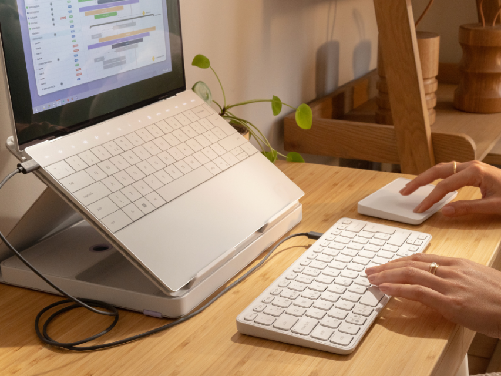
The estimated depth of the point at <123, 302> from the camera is 0.856 m.
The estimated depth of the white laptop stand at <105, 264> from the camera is 0.905 m.
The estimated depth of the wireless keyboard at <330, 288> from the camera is 0.871 m.
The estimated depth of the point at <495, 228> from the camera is 1.030 m.
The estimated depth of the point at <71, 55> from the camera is 0.862 m.
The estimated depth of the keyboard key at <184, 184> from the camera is 0.940 m.
